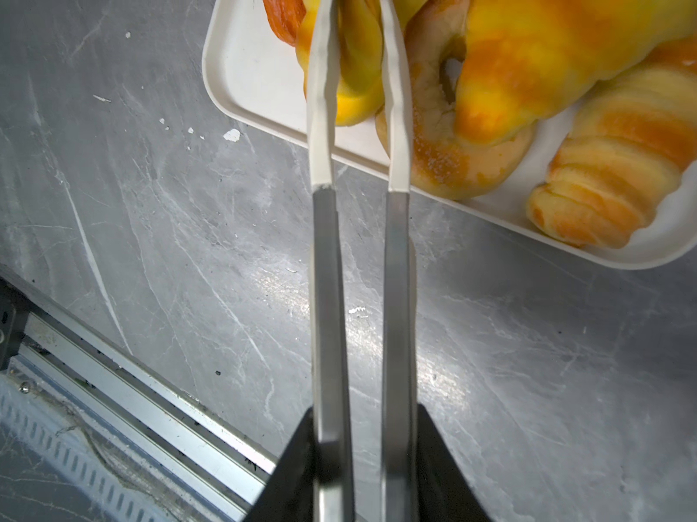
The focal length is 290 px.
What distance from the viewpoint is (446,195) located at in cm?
15.4

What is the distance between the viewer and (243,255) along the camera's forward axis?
0.219 metres

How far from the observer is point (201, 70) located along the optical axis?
21.7cm

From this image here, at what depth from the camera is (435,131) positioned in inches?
5.47

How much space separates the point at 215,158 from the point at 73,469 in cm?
28.6

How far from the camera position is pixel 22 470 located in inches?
11.53

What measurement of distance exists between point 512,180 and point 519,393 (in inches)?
4.72

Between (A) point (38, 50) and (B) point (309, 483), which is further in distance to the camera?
(A) point (38, 50)

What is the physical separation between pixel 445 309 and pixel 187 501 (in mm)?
251

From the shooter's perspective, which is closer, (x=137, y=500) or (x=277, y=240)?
(x=277, y=240)

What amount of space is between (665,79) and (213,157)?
10.11 inches

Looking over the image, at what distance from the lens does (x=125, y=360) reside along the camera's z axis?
258mm

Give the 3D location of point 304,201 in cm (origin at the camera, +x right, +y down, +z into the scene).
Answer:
(-2.9, -3.9, 20.2)

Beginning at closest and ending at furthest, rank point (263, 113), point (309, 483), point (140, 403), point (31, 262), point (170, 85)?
point (309, 483)
point (263, 113)
point (170, 85)
point (140, 403)
point (31, 262)

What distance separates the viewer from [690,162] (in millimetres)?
123

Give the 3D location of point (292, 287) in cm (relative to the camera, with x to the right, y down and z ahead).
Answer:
(-3.8, 1.7, 21.0)

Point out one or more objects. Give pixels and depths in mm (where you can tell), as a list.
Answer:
- yellow braided loaf [356, 68]
- ridged loaf [632, 149]: 120 mm
- croissant [560, 59]: 95 mm
- bagel [437, 149]: 140 mm
- white tray [243, 68]: 204 mm

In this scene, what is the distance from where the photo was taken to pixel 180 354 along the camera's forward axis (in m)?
0.243
